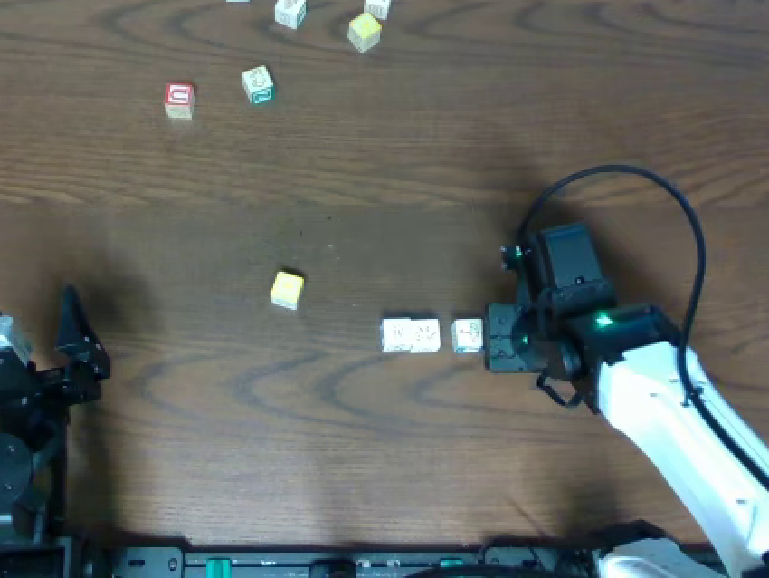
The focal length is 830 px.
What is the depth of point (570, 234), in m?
0.664
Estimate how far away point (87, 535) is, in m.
0.729
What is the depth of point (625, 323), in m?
0.605
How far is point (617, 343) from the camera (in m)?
0.589
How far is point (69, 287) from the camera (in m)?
0.739
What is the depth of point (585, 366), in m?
0.607
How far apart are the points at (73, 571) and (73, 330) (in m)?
0.192
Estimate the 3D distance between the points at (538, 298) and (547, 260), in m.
0.036
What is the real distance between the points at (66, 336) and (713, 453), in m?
0.490
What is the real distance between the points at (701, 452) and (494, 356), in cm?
28.3
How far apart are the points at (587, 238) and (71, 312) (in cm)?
43.6
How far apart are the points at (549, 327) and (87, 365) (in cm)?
39.5
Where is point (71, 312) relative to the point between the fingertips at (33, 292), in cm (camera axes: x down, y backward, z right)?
1.5, 4.0, 4.5
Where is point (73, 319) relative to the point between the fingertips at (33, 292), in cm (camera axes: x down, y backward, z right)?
2.1, 4.7, 4.9
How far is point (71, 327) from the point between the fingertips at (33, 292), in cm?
7.7
